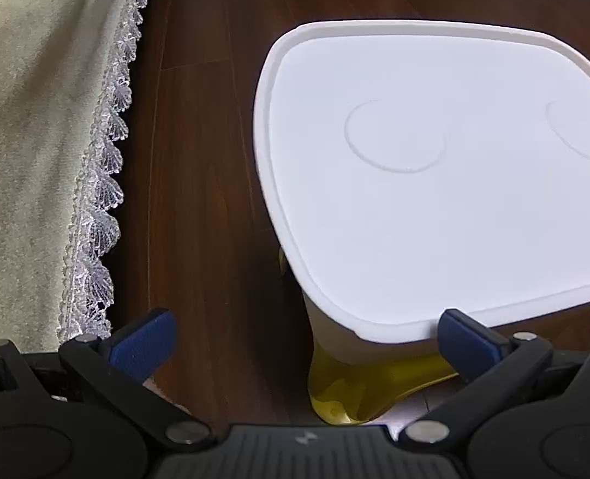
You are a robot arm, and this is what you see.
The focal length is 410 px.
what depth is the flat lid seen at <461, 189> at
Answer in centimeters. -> About 21.7 centimeters
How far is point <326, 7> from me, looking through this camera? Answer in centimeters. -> About 84.6 centimeters
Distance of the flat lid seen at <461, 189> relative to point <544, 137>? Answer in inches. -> About 3.5 inches
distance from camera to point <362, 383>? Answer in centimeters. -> About 32.2 centimeters
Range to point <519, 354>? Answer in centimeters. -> About 8.6 centimeters
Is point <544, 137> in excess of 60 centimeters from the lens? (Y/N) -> N
